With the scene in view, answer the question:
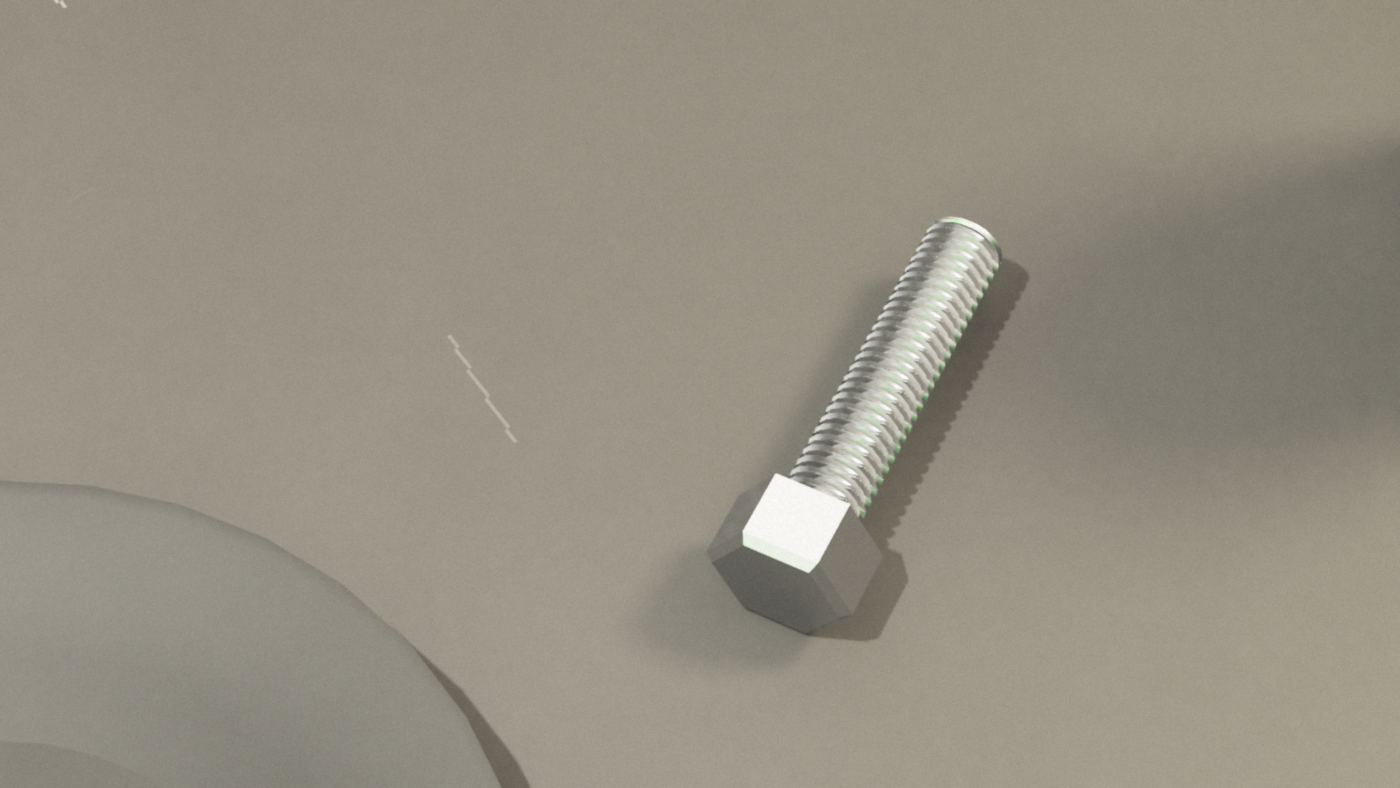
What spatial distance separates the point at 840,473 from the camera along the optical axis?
1.630 feet

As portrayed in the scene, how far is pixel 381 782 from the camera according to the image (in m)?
0.467

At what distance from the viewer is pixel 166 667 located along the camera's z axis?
484 millimetres

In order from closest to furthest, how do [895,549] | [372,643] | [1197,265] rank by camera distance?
[372,643] < [895,549] < [1197,265]

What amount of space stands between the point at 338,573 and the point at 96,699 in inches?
1.97

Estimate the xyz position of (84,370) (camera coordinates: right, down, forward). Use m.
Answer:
(-0.119, -0.005, 0.533)

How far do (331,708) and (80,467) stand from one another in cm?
8.1

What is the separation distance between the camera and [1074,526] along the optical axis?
51.3 cm

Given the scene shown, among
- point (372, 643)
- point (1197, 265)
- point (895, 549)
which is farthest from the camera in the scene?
point (1197, 265)

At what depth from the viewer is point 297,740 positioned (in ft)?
1.559

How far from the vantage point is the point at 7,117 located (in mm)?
568

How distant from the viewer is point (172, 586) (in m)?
0.486

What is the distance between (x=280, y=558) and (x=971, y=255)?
14.3 cm

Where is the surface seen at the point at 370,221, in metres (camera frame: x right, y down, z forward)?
(-0.066, -0.034, 0.553)

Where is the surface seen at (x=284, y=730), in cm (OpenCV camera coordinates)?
(-7.2, 5.8, 47.6)

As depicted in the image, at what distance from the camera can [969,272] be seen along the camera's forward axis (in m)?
0.522

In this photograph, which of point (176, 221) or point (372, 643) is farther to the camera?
point (176, 221)

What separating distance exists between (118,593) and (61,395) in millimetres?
58

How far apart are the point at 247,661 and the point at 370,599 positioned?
0.031 metres

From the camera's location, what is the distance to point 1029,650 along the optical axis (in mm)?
498

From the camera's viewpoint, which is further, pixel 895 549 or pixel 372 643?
pixel 895 549

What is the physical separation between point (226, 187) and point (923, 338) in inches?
5.80
